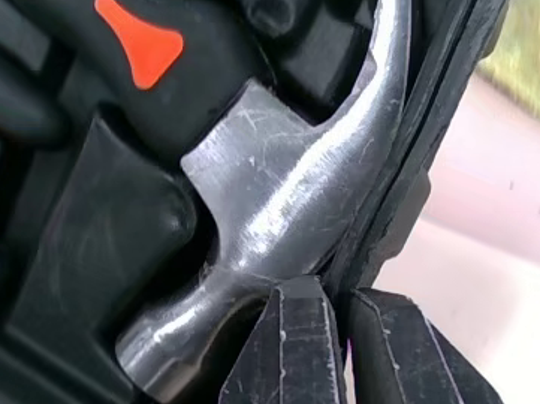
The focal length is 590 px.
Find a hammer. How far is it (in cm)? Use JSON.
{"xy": [283, 181], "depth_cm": 8.9}
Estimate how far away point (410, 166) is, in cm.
8.8
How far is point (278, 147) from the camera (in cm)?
8.9
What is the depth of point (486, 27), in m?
0.083
